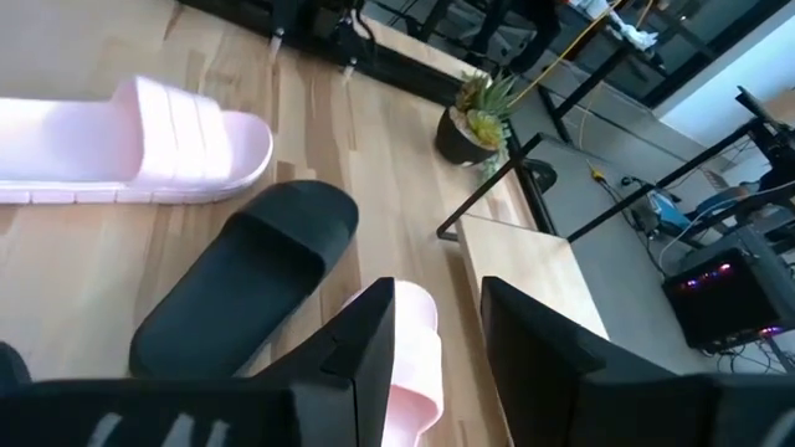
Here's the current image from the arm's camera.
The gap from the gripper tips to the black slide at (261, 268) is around two hundred fifty-six millimetres.
